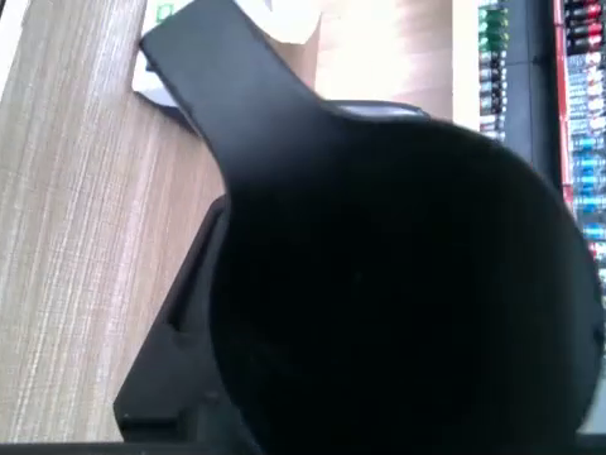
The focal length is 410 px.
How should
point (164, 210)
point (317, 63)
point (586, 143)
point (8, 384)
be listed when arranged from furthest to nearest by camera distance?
1. point (317, 63)
2. point (586, 143)
3. point (164, 210)
4. point (8, 384)

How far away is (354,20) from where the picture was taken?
75.4 cm

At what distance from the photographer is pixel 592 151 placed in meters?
0.501

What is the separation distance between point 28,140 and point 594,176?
1.833ft

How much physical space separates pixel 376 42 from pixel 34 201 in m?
0.634

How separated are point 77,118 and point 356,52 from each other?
0.562 metres

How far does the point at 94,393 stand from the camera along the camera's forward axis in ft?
0.997

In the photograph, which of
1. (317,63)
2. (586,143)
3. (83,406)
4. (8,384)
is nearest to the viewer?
(8,384)

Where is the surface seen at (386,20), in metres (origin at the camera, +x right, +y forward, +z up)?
(0.144, 0.731, 0.359)

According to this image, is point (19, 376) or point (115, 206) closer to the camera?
point (19, 376)

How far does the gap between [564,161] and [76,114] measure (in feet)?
1.641

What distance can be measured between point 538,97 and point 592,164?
9.8cm

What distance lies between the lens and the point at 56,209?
0.272m

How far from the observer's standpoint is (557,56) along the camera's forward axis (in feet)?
1.704

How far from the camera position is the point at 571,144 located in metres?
0.500

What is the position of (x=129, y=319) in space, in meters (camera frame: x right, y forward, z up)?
(-0.146, 0.338, -0.077)

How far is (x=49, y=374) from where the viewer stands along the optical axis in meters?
0.268

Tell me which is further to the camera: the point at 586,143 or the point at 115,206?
the point at 586,143

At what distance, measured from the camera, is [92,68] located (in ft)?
0.985

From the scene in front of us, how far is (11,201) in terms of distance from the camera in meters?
0.244

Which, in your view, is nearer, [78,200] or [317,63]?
[78,200]

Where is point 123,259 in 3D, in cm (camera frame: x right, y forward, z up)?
(-14.9, 33.1, -2.6)

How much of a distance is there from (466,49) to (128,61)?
365 mm
